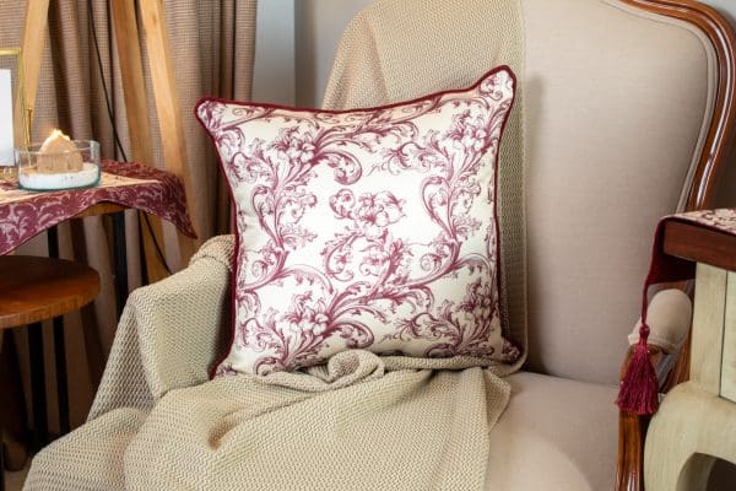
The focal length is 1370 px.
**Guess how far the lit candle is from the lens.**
2.33 m

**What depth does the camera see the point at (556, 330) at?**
2.24 m

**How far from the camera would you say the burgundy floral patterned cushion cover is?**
2.11 m

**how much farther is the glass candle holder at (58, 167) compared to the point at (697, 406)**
0.60 m

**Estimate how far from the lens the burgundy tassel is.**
1.80 m

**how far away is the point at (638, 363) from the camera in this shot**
1.81 m

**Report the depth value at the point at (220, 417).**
2.00 m

